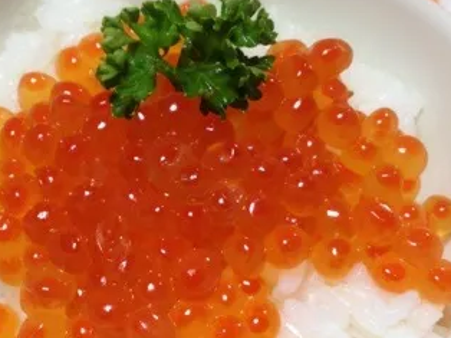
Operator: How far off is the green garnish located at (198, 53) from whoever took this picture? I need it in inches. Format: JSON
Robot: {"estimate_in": 10.5}
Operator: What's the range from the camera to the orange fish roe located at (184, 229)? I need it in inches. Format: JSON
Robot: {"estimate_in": 10.3}
